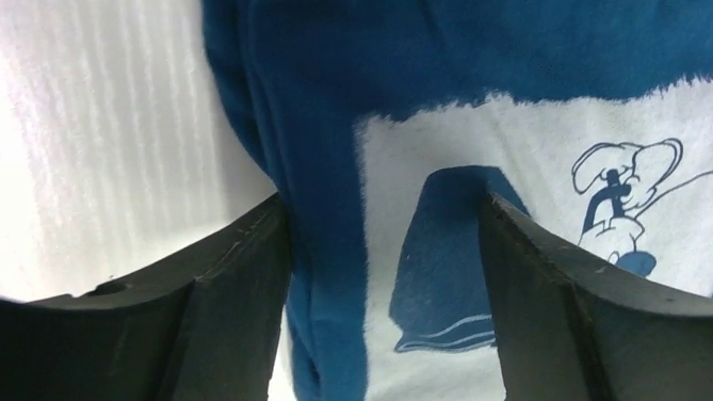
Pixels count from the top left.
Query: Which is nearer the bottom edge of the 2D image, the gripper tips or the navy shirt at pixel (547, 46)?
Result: the gripper tips
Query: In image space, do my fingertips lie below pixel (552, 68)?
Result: yes
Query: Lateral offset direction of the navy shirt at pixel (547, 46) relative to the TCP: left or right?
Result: right
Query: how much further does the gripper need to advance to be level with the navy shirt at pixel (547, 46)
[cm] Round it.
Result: 3
